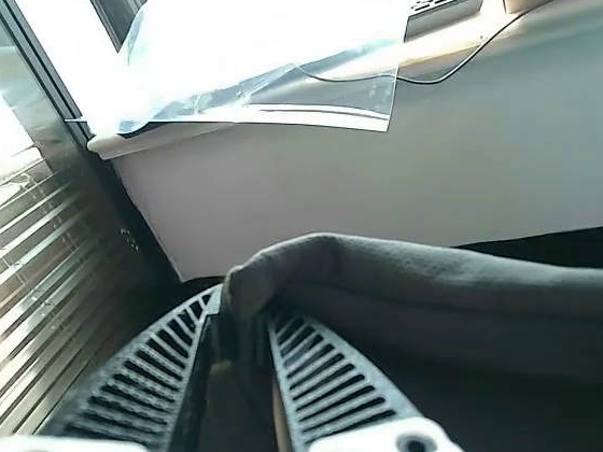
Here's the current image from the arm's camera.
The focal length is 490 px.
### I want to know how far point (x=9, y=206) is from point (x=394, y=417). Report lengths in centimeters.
Approximately 63.9 centimeters.

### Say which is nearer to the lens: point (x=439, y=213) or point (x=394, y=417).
Point (x=394, y=417).

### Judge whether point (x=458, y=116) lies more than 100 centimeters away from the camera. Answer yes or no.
No.

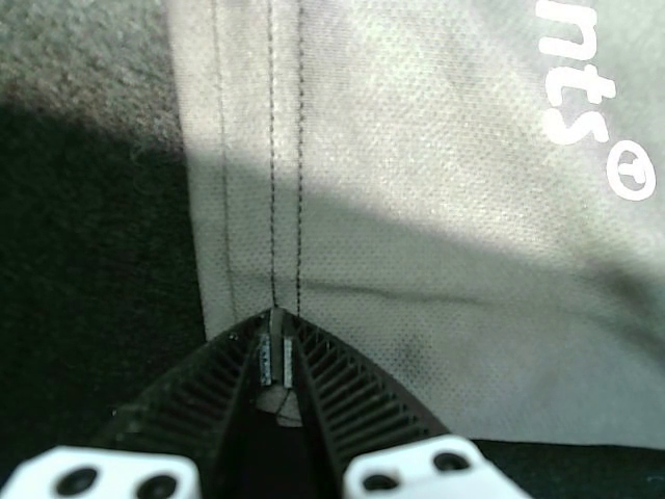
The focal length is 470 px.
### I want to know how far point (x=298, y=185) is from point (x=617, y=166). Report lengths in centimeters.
Approximately 8.8 centimeters.

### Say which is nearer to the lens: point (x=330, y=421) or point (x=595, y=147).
Point (x=330, y=421).

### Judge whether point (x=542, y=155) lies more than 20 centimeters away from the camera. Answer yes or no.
No.

